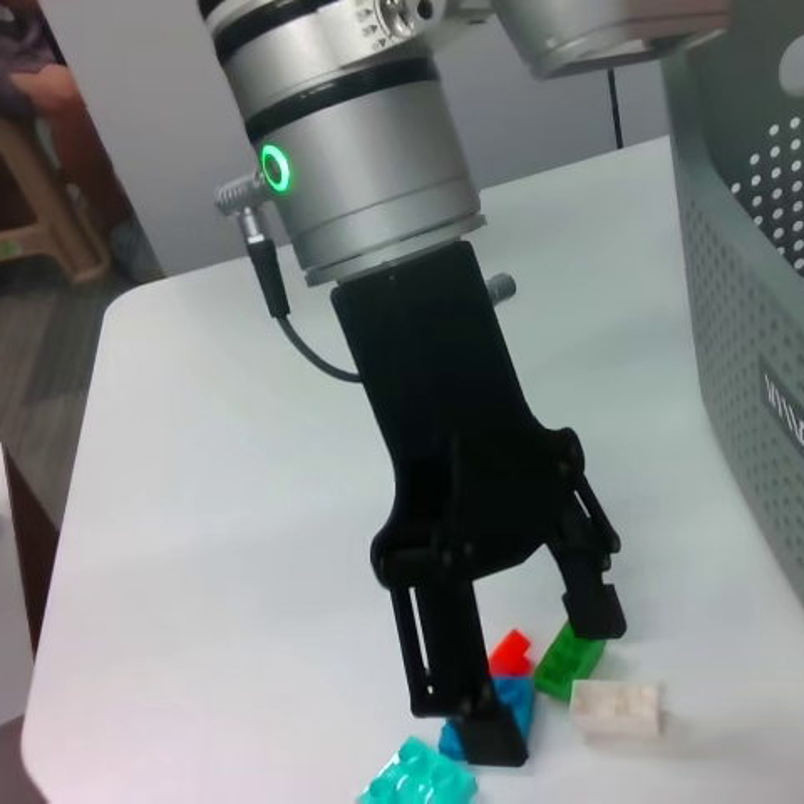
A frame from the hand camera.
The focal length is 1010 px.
Prompt: length the white block seen at (615, 709) please
(A) 3.4 cm (B) 1.5 cm
Response: A

Prompt: Depth to the white block seen at (615, 709), please.
(A) 71.5 cm (B) 36.6 cm
Response: B

